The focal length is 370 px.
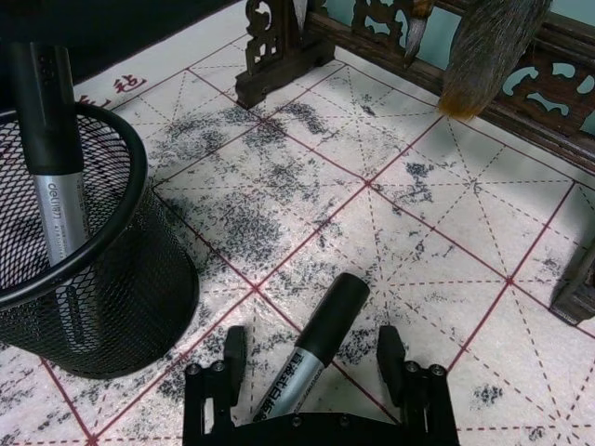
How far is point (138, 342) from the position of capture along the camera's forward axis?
16.0 cm

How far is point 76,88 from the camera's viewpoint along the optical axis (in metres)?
0.302

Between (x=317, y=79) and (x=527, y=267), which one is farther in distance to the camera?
(x=317, y=79)

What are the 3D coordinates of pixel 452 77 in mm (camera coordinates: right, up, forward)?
(74, 69, 172)

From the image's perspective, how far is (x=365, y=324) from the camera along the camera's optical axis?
7.36 inches

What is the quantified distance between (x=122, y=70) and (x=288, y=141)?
0.563 feet

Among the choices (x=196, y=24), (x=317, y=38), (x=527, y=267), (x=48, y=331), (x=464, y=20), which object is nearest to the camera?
(x=48, y=331)

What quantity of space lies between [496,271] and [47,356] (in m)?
0.219

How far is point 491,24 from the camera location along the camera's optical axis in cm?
14.5

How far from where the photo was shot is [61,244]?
138 mm

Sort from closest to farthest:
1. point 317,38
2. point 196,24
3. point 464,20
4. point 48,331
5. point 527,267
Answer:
point 48,331
point 464,20
point 527,267
point 317,38
point 196,24

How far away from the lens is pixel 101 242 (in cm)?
10.6

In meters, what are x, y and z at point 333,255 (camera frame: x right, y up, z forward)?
(0.022, -0.019, 0.209)

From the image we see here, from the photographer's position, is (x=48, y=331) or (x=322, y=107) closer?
(x=48, y=331)

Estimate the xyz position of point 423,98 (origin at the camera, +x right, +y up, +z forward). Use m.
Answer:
(0.101, 0.098, 0.286)

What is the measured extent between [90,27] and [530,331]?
438mm

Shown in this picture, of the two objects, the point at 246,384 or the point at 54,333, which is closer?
the point at 54,333

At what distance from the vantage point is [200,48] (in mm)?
328

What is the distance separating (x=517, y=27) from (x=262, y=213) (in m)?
0.153

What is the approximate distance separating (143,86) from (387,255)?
239 millimetres

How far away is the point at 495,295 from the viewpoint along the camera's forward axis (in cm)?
19.4

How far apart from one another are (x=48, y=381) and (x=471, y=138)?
293 millimetres

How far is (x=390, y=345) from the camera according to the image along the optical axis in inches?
5.89
